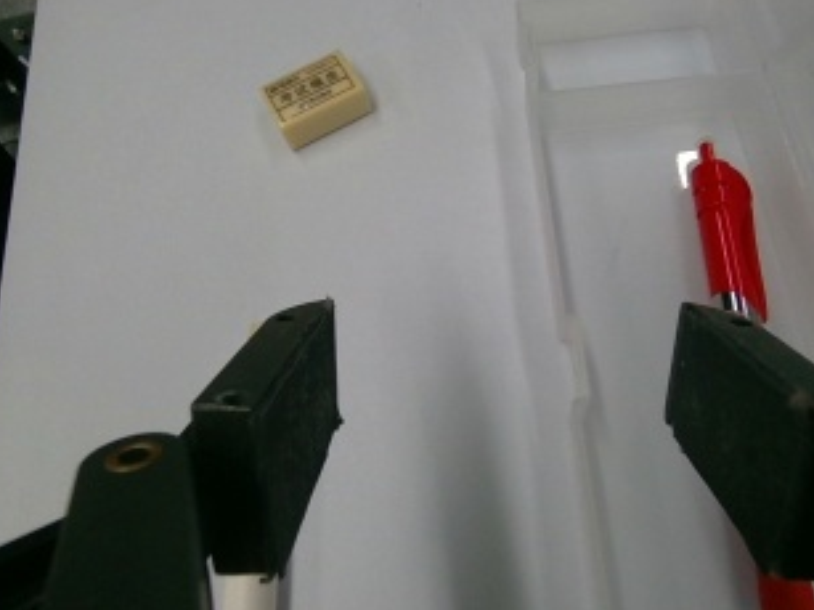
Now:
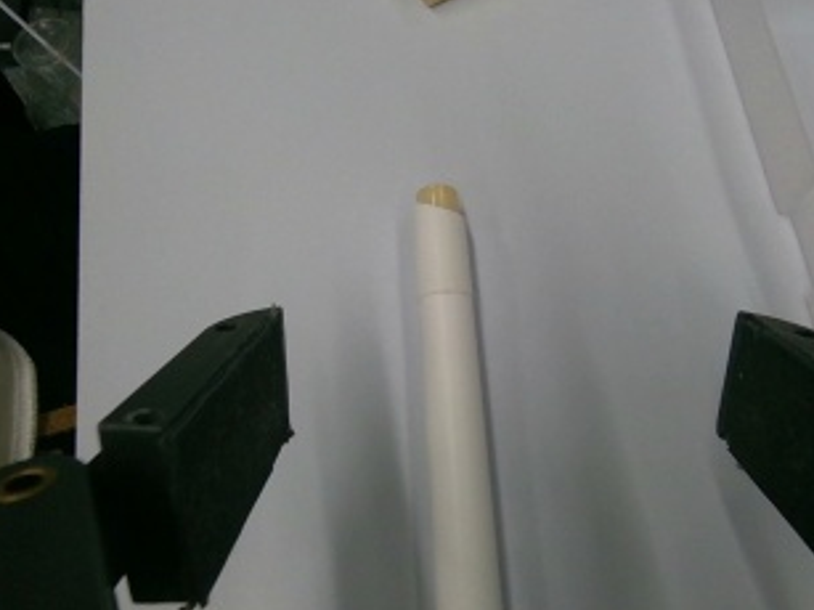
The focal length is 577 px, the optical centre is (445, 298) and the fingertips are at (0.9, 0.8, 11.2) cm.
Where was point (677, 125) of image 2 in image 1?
[486, 258]
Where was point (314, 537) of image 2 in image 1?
out of view
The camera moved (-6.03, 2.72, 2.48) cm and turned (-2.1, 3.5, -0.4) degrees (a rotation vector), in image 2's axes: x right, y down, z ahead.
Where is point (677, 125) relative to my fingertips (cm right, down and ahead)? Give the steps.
Match in image 1: (486, 258)
Lens distortion: small
Without the rotation = (486, 258) rotated by (2.1, -3.5, 0.4) degrees = (451, 237)
Disparity in x = 451 - 677 = -226 px
Pixels from centre = 451 - 445 = 6 px
Depth = (focal length · move right - pixels from centre · move ahead) / disparity = (577 · (-6.03) - 6 · 2.48) / (-226) = (-3479.31 - 14.88) / (-226) = -3494.19 / (-226) = 15.5 cm
Right of the camera = (x - centre x) · depth / focal length = (677 - 445) · 15.5 / 577 = 6.2 cm
Down from the camera = (y - centre y) · depth / focal length = (125 - 298) · 15.5 / 577 = -4.6 cm
From the fingertips = (right, down, depth) - fingertips = (6.2, -4.6, 15.5) - (0.9, 0.8, 11.2) = (5.3, -5.4, 4.3) cm
Between the fingers? no
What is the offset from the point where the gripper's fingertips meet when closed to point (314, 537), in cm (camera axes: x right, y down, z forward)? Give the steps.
Match in image 1: out of view, so can't triangulate
Estimated depth ≈ 12.1 cm
Right of the camera = (x - centre x) · depth / focal length = (314 - 445) · 12.1 / 577 = -2.7 cm
Down from the camera = (y - centre y) · depth / focal length = (537 - 298) · 12.1 / 577 = 5.0 cm
From the fingertips = (right, down, depth) - fingertips = (-2.7, 5.0, 12.1) - (0.9, 0.8, 11.2) = (-3.6, 4.2, 0.9) cm
Between the fingers? no
